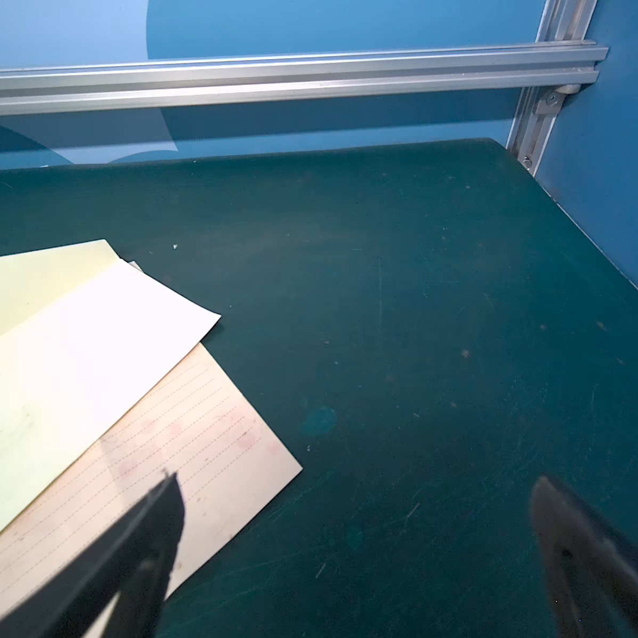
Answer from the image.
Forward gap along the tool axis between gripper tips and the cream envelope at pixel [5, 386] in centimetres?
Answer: Around 10.2 cm.
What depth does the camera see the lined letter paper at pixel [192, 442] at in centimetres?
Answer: Around 19.0 cm.
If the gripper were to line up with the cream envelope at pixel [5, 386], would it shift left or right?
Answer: Left.
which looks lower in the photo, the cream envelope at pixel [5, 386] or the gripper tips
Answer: The gripper tips.
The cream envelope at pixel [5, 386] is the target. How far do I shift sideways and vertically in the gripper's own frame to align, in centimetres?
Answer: 20.3 cm to the left, 4.9 cm down.
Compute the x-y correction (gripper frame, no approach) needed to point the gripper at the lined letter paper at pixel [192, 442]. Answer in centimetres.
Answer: 8.5 cm to the left, 6.1 cm down.
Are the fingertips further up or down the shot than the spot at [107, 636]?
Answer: Up.
